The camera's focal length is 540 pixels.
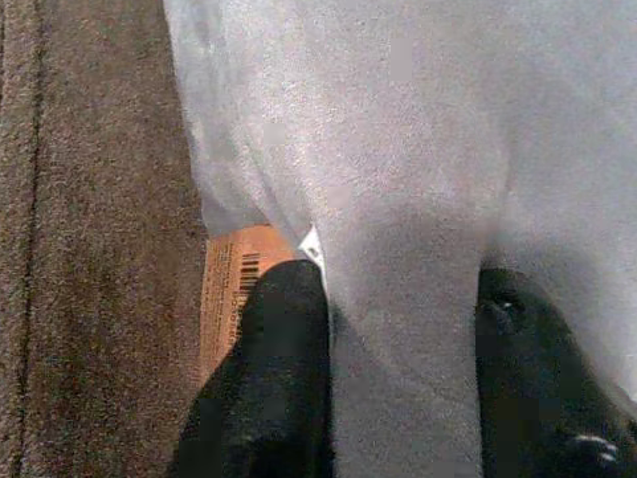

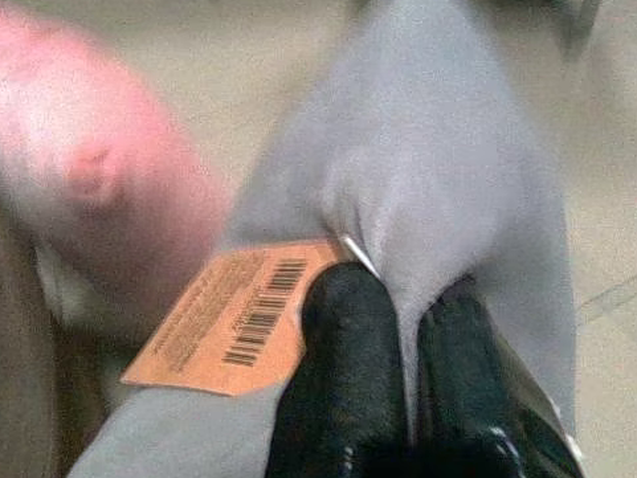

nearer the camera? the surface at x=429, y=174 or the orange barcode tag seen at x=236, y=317 The surface at x=429, y=174
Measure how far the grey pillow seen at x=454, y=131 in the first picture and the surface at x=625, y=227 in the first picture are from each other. Approximately 0.04m
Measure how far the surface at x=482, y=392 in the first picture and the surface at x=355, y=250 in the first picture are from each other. Approximately 0.03m
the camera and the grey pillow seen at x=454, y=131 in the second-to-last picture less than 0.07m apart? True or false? False
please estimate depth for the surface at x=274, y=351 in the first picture Approximately 0.07m
